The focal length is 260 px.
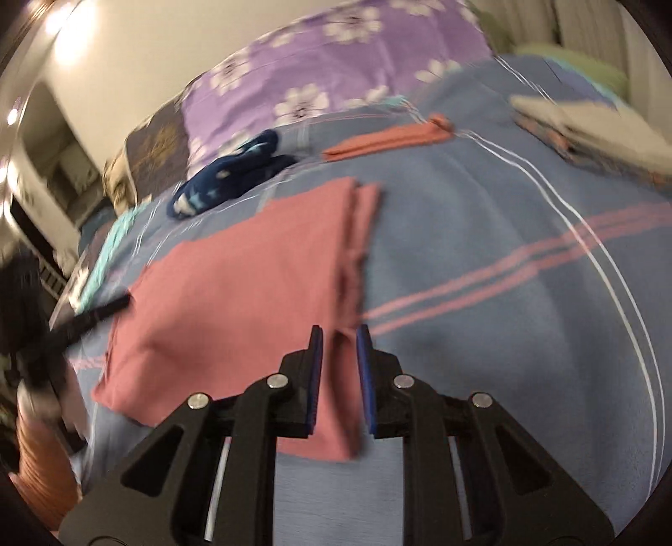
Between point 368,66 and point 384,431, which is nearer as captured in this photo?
point 384,431

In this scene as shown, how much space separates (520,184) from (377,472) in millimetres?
245

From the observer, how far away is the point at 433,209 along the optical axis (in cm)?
21.0

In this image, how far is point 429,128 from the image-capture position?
1.015 feet

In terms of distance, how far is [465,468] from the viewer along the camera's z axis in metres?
0.05

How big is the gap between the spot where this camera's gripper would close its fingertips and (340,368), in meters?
0.05

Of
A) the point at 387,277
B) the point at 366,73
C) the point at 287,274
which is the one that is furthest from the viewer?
the point at 366,73

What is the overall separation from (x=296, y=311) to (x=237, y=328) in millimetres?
62

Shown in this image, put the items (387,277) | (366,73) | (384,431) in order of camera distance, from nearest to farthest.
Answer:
(384,431)
(387,277)
(366,73)

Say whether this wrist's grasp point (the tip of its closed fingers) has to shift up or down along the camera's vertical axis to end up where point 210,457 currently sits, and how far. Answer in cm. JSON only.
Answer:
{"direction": "down", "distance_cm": 1.9}

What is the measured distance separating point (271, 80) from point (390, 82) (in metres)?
0.49

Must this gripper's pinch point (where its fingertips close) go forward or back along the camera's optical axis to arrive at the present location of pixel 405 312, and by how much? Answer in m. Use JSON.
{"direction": "forward", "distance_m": 0.043}

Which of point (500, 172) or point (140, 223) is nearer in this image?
point (500, 172)

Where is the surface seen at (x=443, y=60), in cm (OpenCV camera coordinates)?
(42.6, -81.6, 71.2)

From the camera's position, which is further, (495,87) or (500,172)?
(495,87)

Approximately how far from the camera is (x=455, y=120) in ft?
1.48

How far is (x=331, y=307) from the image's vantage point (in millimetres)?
181

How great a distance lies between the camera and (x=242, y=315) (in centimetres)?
22.6

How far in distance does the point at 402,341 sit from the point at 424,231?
0.09 metres

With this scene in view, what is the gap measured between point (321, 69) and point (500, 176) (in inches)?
38.06

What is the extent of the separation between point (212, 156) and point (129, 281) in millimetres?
759

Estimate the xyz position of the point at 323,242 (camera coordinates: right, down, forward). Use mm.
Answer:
(-12, -21, 236)

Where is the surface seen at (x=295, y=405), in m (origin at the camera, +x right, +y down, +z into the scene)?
(-0.013, 0.043, 0.070)

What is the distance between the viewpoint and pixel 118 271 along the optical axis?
0.59 meters

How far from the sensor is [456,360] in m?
0.14

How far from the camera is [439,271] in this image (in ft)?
0.58

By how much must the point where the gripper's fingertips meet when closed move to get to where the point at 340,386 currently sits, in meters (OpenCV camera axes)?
(0.001, 0.042, 0.025)
